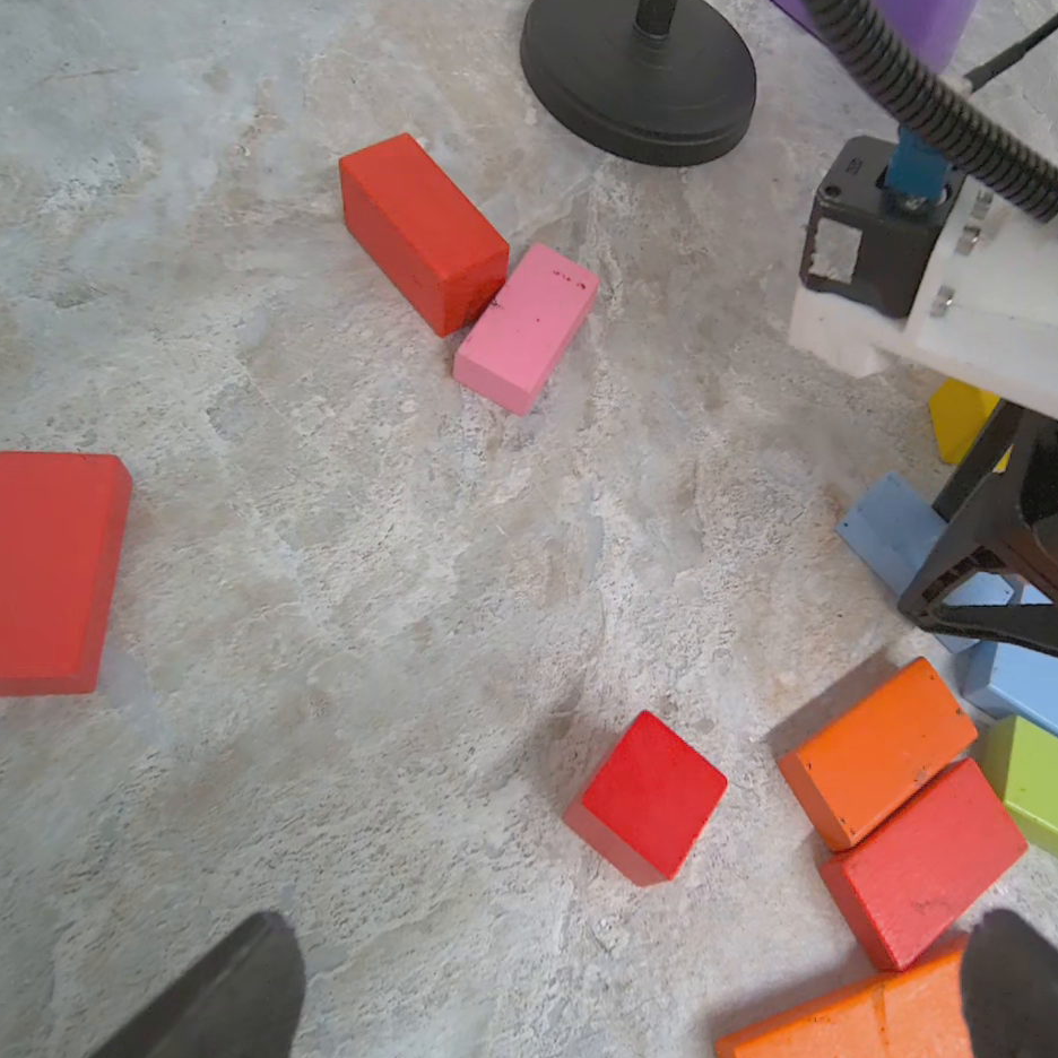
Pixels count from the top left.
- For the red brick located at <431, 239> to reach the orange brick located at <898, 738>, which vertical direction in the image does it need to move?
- Down
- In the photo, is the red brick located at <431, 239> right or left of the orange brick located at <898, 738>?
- Left
